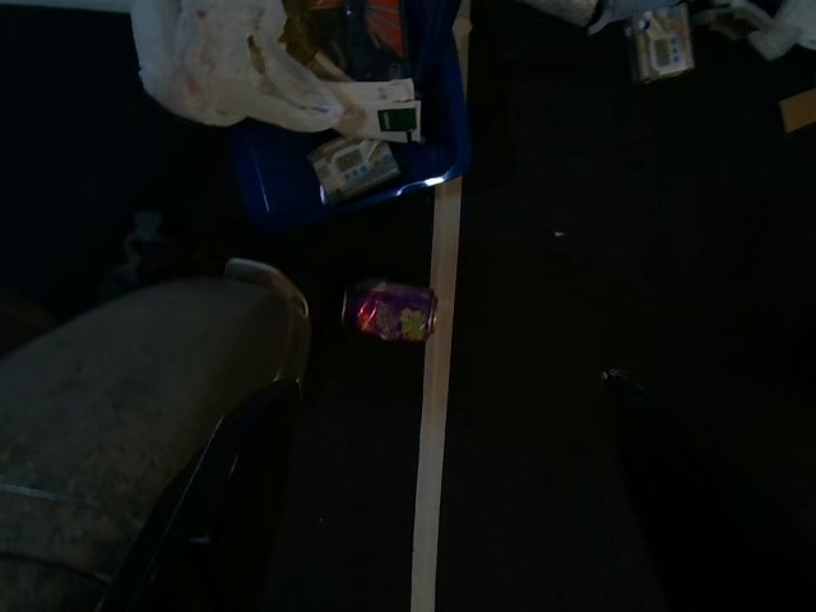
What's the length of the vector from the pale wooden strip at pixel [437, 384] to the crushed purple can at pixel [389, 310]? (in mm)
125 mm
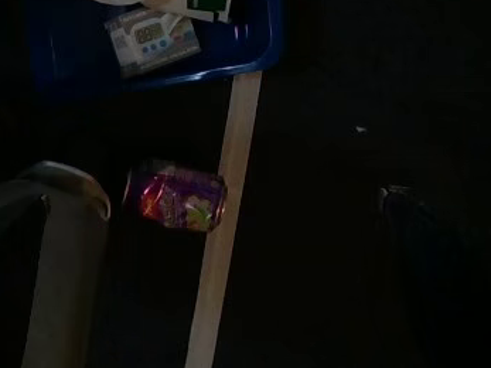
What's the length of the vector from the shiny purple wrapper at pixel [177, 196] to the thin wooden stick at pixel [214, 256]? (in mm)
105 mm
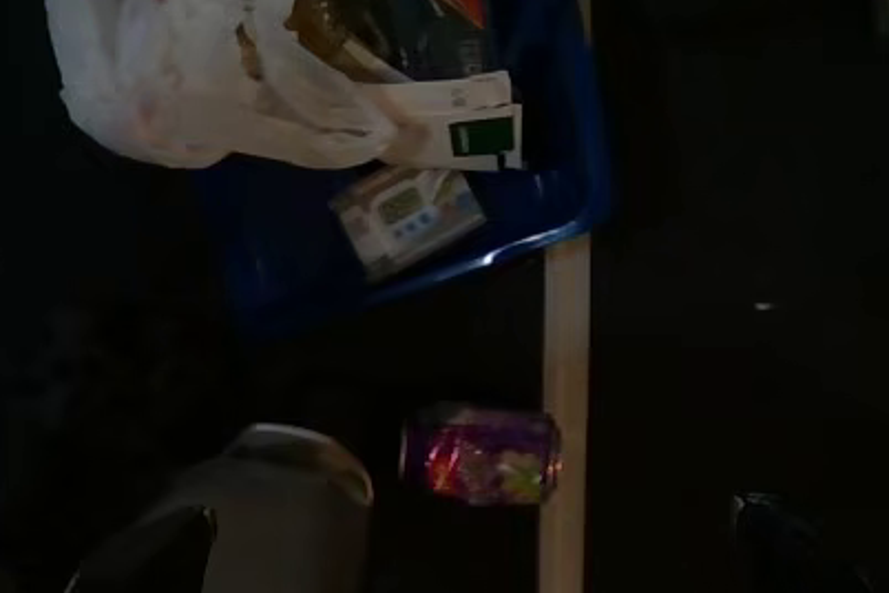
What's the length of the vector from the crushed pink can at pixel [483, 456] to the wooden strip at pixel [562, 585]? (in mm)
132 mm
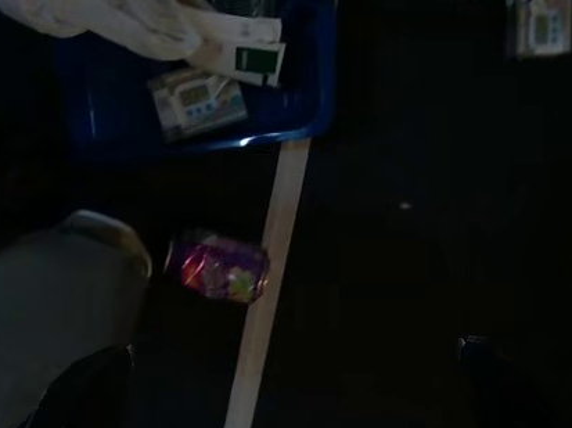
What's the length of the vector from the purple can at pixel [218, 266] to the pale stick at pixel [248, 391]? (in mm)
169 mm
